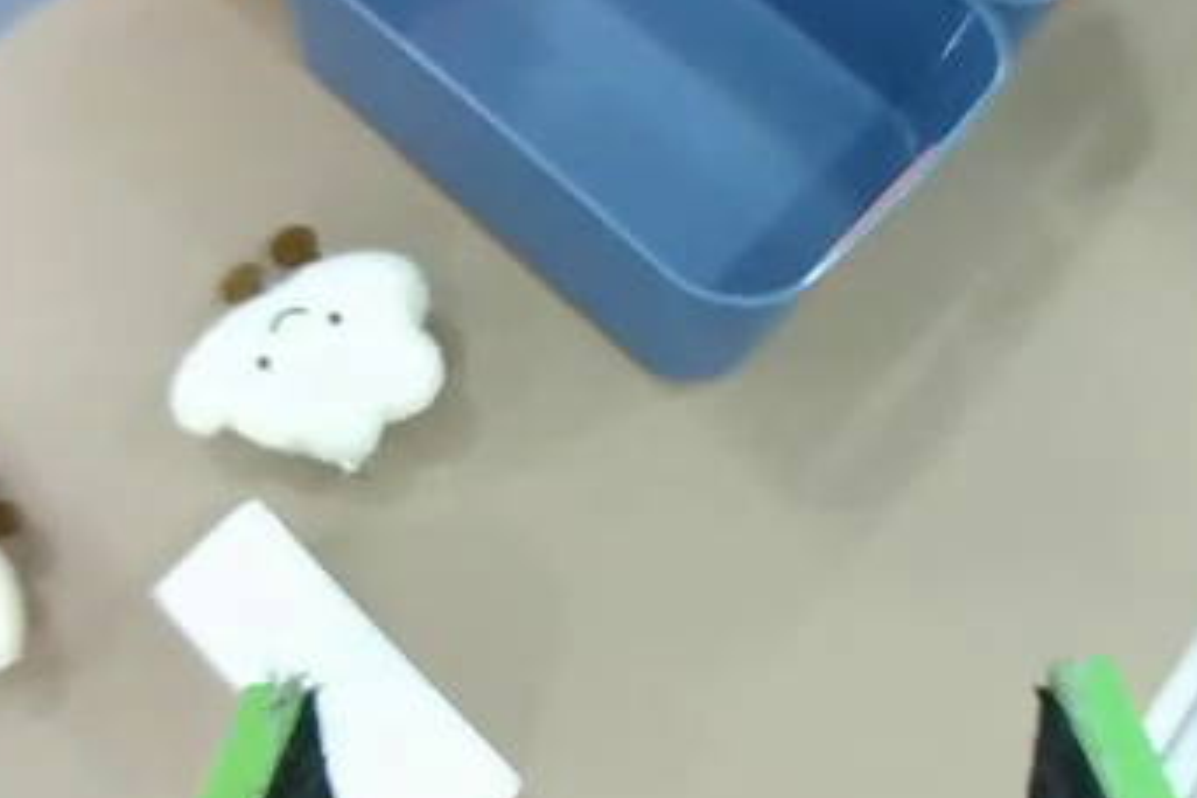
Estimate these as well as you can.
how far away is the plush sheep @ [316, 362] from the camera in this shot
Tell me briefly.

About 456 mm.

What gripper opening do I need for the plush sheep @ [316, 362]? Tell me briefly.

roughly 91 mm

